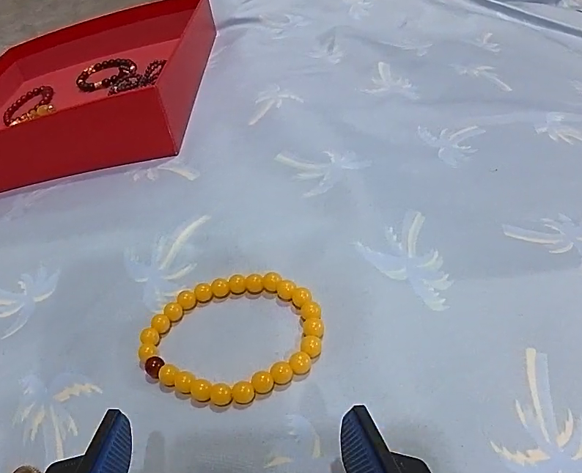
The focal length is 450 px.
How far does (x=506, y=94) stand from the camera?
0.301 m

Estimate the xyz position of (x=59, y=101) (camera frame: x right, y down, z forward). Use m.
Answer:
(-0.217, -0.138, 0.385)

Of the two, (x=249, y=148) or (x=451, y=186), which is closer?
(x=451, y=186)

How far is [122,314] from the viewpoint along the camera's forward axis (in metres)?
0.181

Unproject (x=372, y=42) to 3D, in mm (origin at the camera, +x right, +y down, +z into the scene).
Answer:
(76, -176, 379)

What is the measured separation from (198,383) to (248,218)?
0.092 m

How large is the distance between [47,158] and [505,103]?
0.313 m

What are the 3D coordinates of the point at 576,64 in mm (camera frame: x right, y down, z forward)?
(272, -173, 347)

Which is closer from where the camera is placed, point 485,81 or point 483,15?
point 485,81

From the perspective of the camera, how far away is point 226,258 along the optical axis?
198mm

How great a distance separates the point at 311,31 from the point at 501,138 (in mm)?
230

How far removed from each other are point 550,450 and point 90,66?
1.668 ft

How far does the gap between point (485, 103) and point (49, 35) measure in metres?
0.439

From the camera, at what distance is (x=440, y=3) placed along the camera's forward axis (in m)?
0.423

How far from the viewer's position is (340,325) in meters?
0.166

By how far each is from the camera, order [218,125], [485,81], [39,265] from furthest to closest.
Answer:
[485,81] > [218,125] > [39,265]

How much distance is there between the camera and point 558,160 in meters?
0.237

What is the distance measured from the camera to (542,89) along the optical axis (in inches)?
12.10

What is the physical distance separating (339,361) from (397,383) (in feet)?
0.073

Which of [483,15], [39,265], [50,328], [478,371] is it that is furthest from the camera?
[483,15]

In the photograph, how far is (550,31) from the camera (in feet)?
1.322

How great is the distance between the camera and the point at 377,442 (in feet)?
0.317

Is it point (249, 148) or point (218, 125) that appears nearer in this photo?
point (249, 148)
